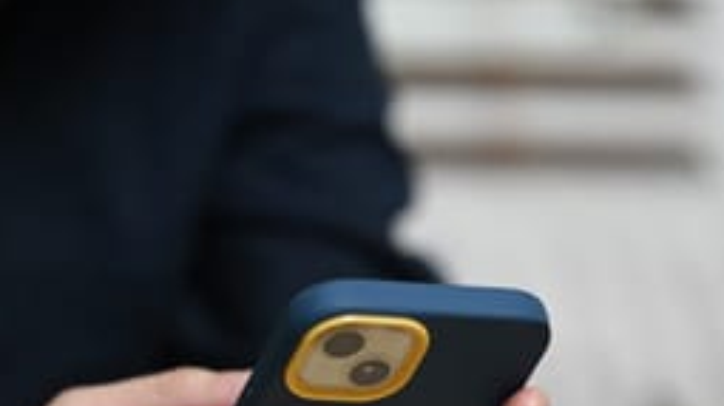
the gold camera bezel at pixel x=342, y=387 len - 38 mm
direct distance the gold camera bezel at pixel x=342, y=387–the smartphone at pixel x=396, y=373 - 14 mm
